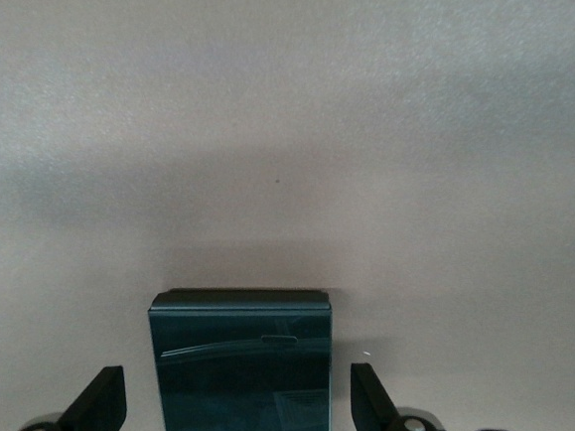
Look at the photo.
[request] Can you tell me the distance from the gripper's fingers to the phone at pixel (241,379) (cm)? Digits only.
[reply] 1
